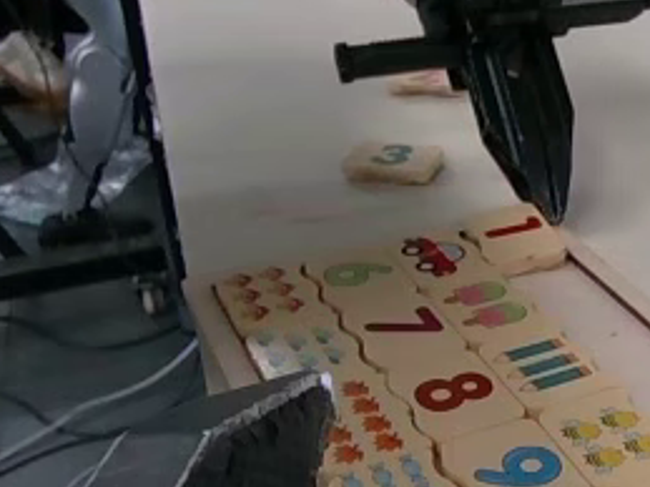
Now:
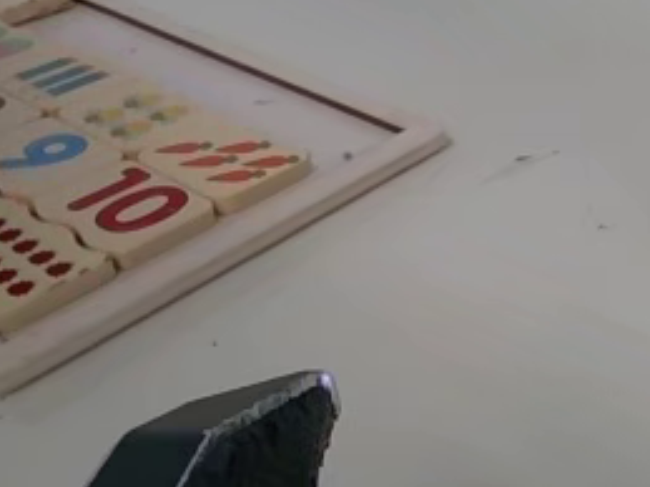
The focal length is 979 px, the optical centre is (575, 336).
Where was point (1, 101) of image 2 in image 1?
[489, 385]
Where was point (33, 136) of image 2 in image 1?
[513, 443]
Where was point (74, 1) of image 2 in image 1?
[568, 260]
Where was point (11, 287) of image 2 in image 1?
out of view
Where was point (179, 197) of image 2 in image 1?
out of view
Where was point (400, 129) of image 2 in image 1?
out of view
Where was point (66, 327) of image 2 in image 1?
out of view
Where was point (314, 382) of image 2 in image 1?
on the gripper
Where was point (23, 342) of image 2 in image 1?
out of view
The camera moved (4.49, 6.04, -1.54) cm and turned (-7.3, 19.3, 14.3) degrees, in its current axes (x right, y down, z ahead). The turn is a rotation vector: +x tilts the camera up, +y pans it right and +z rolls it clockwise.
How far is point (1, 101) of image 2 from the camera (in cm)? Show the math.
In image 1: (489, 385)
Lens distortion: too large to triangulate
Depth by eye ≈ 26.0 cm
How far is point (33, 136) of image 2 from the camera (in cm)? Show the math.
In image 1: (513, 443)
Lens distortion: small
Without the rotation = (513, 443) rotated by (7.3, -19.3, -14.3) degrees = (182, 378)
Shift in y = 378 − 136 = 242 px
Pixels from centre = 378 − 336 = 42 px
Depth = (focal length × move down − pixels from centre × move ahead) ÷ shift = (979 × 6.04 − 42 × (-1.54)) ÷ 242 = (5913.16 − (-64.68)) ÷ 242 = 5977.84 ÷ 242 = 24.7 cm
